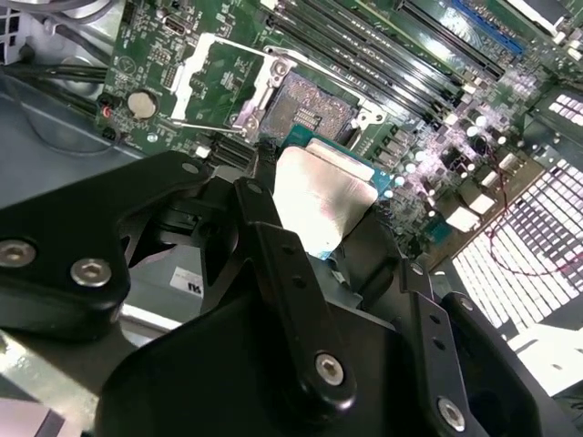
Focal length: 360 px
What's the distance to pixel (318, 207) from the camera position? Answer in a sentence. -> The image puts pixel (318, 207) at a depth of 0.150 metres.
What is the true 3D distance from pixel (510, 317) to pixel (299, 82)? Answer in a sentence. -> Pixel (299, 82) lies at a distance from pixel (510, 317) of about 0.213 metres.
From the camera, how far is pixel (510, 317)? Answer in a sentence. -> In this image, the depth of pixel (510, 317) is roughly 0.234 metres.
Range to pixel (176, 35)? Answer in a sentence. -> Seen from the camera, pixel (176, 35) lies at a depth of 0.244 metres.
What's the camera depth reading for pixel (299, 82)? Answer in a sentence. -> Pixel (299, 82) has a depth from the camera of 0.256 metres.
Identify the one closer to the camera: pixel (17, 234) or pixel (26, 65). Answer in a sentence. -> Of pixel (17, 234) and pixel (26, 65), the camera is closer to pixel (17, 234).
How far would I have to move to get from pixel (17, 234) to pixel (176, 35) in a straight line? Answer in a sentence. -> Measured in 3D, the distance from pixel (17, 234) to pixel (176, 35) is 0.226 metres.
